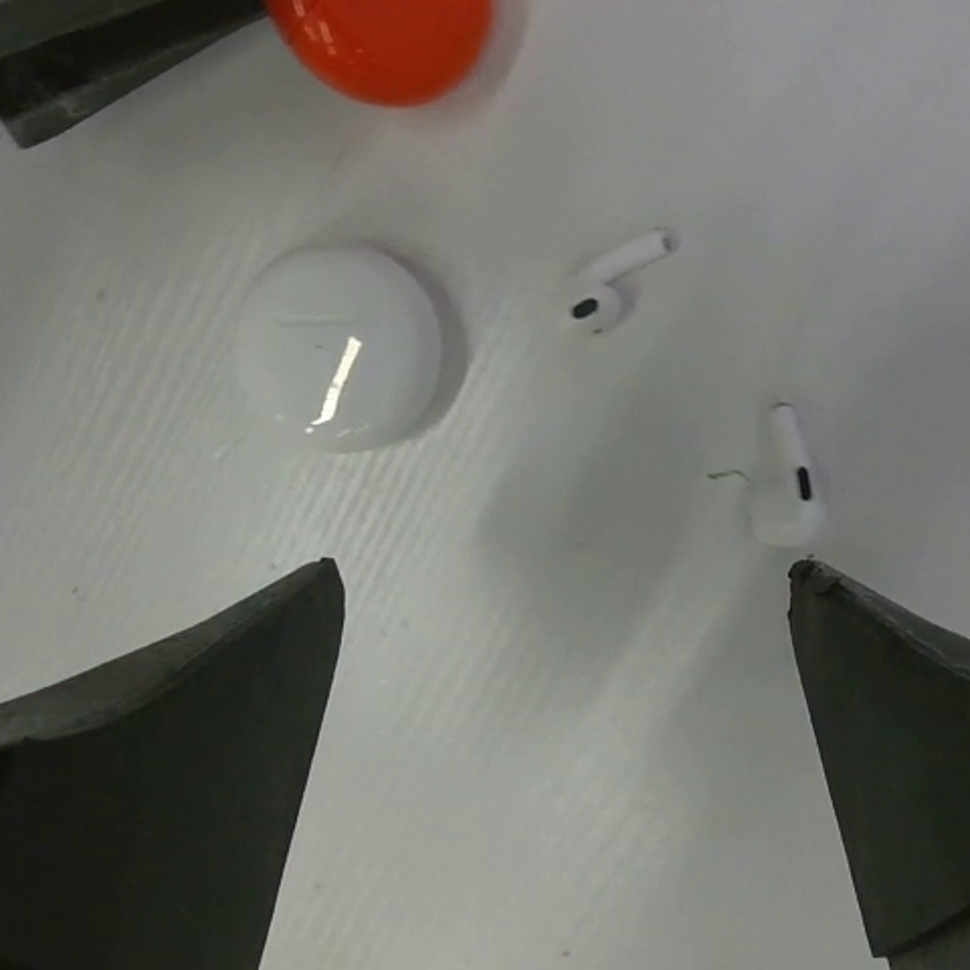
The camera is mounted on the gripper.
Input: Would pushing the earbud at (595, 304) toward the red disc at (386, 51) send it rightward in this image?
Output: No
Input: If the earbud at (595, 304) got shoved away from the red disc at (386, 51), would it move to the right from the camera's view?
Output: Yes
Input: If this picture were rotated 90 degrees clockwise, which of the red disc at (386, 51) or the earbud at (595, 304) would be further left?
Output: The earbud
